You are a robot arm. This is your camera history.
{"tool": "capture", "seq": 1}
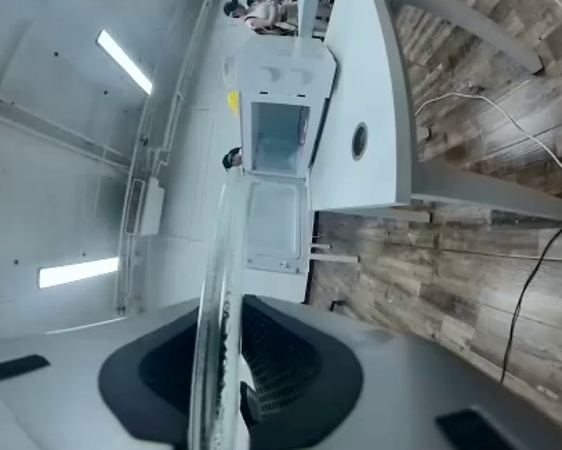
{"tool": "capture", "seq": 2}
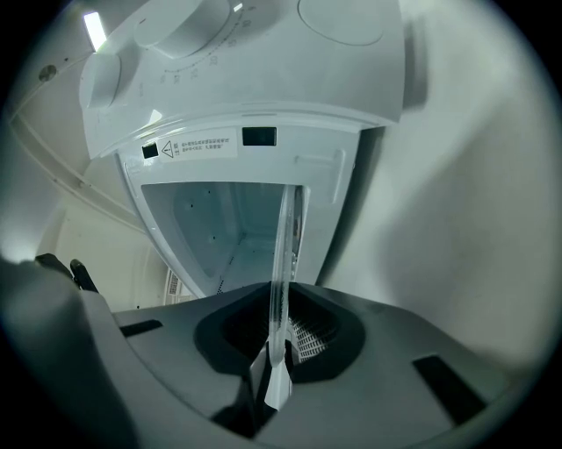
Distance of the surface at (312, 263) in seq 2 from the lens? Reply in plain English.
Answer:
The surface at (312, 263) in seq 2 sits about 0.140 meters away.
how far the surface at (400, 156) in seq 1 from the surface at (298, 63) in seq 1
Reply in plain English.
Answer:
About 0.340 meters.
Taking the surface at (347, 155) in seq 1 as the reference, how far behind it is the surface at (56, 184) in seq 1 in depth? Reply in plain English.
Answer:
I'd say 1.136 meters.
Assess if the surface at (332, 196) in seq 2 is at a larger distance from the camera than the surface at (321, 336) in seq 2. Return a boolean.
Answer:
True
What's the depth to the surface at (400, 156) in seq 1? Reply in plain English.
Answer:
Around 0.243 meters.
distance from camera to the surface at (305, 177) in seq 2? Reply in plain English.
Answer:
Close to 0.089 meters.
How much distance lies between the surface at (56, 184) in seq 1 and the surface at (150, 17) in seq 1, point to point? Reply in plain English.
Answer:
approx 3.456 meters
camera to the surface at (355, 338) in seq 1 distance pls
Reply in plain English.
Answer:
It's roughly 0.074 meters from the lens.
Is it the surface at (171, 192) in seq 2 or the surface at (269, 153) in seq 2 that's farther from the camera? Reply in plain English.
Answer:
The surface at (171, 192) in seq 2, by depth.
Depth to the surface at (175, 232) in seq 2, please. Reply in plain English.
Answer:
Roughly 0.158 meters.
